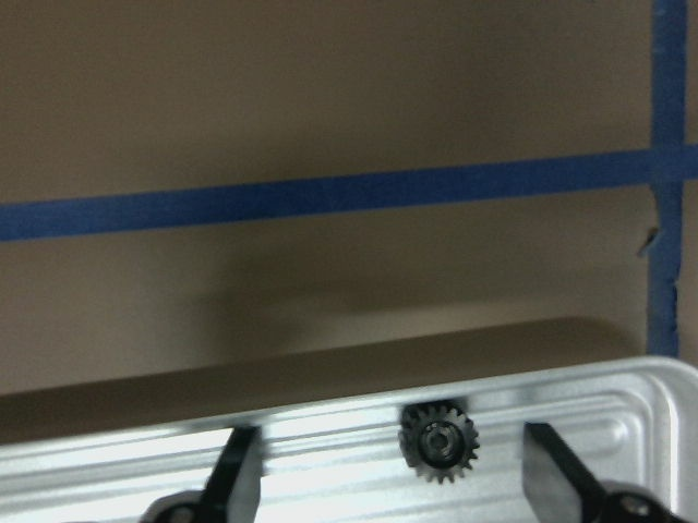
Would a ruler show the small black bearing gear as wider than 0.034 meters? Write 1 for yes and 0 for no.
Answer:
0
